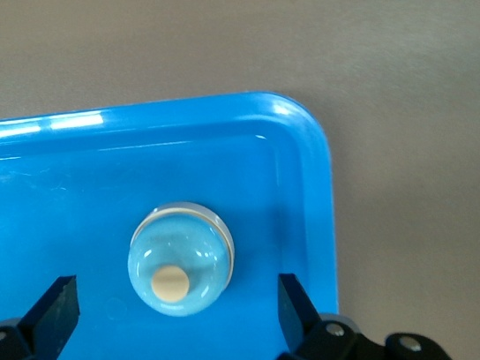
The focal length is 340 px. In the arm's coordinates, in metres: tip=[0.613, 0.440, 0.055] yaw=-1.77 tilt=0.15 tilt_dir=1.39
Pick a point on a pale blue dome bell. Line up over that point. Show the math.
Pale blue dome bell: at (183, 248)
Spot straight below the gripper: (181, 270)
Offset right in the image ~ -0.001 m
Offset up in the image ~ 0.008 m
Image right, in the arm's axes = (cos(yaw), sin(yaw)) = (cos(-1.77), sin(-1.77)) = (-0.198, -0.980)
Image up, in the arm's axes = (-sin(yaw), cos(yaw)) = (0.980, -0.198)
Move = offset right * image right + offset up * image up = -0.001 * (-0.198, -0.980) + 0.008 * (0.980, -0.198) = (0.008, -0.001) m
New position = tip + move = (0.613, 0.440) + (0.008, -0.001) = (0.621, 0.439) m
Distance to move = sqrt(0.008**2 + (-0.001)**2) = 0.008 m
Lined up to begin with (within 0.02 m)? 0.008 < 0.02, so yes
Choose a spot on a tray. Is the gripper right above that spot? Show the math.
Tray: at (27, 201)
Spot straight below the gripper: (181, 270)
Offset right in the image ~ -0.112 m
Offset up in the image ~ 0.023 m
Image right, in the arm's axes = (cos(yaw), sin(yaw)) = (cos(-1.77), sin(-1.77)) = (-0.198, -0.980)
Image up, in the arm's axes = (-sin(yaw), cos(yaw)) = (0.980, -0.198)
Move = offset right * image right + offset up * image up = -0.112 * (-0.198, -0.980) + 0.023 * (0.980, -0.198) = (0.045, 0.105) m
New position = tip + move = (0.613, 0.440) + (0.045, 0.105) = (0.658, 0.545) m
Distance to move = sqrt(0.045**2 + 0.105**2) = 0.114 m
Lined up (within 0.02 m)? 0.114 >= 0.02, so no
